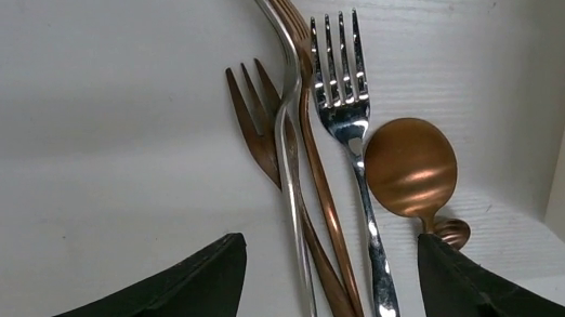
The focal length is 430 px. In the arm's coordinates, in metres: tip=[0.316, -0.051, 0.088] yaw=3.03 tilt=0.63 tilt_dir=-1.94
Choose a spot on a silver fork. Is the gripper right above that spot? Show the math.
Silver fork: pixel (343, 117)
Going straight down, the gripper lands at: (306, 186)
Error right in the picture ≈ 0.019 m
Error up in the picture ≈ 0.035 m
Picture right, in the arm's axes = (cos(yaw), sin(yaw)) = (cos(3.03), sin(3.03)) = (-0.994, 0.111)
Picture up, in the arm's axes = (-sin(yaw), cos(yaw)) = (-0.111, -0.994)
Move = error right × picture right + error up × picture up = 0.019 × (-0.994, 0.111) + 0.035 × (-0.111, -0.994) = (-0.023, -0.033) m
New position = tip + move = (0.316, -0.051) + (-0.023, -0.033) = (0.293, -0.084) m
Length of the move = √((-0.023)² + (-0.033)²) = 0.040 m
Lined up (within 0.02 m)? 0.040 ≥ 0.02, so no
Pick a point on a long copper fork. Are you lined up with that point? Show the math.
Long copper fork: pixel (294, 23)
Going straight down, the gripper lands at: (306, 186)
Error right in the picture ≈ -0.004 m
Error up in the picture ≈ 0.079 m
Picture right, in the arm's axes = (cos(yaw), sin(yaw)) = (cos(3.03), sin(3.03)) = (-0.994, 0.111)
Picture up, in the arm's axes = (-sin(yaw), cos(yaw)) = (-0.111, -0.994)
Move = error right × picture right + error up × picture up = -0.004 × (-0.994, 0.111) + 0.079 × (-0.111, -0.994) = (-0.005, -0.079) m
New position = tip + move = (0.316, -0.051) + (-0.005, -0.079) = (0.311, -0.130) m
Length of the move = √((-0.005)² + (-0.079)²) = 0.079 m
Lined up (within 0.02 m)? 0.079 ≥ 0.02, so no
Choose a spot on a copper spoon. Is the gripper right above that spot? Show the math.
Copper spoon: pixel (410, 160)
Going straight down, the gripper lands at: (306, 186)
Error right in the picture ≈ 0.054 m
Error up in the picture ≈ 0.013 m
Picture right, in the arm's axes = (cos(yaw), sin(yaw)) = (cos(3.03), sin(3.03)) = (-0.994, 0.111)
Picture up, in the arm's axes = (-sin(yaw), cos(yaw)) = (-0.111, -0.994)
Move = error right × picture right + error up × picture up = 0.054 × (-0.994, 0.111) + 0.013 × (-0.111, -0.994) = (-0.055, -0.007) m
New position = tip + move = (0.316, -0.051) + (-0.055, -0.007) = (0.261, -0.058) m
Length of the move = √((-0.055)² + (-0.007)²) = 0.055 m
Lined up (within 0.02 m)? 0.055 ≥ 0.02, so no
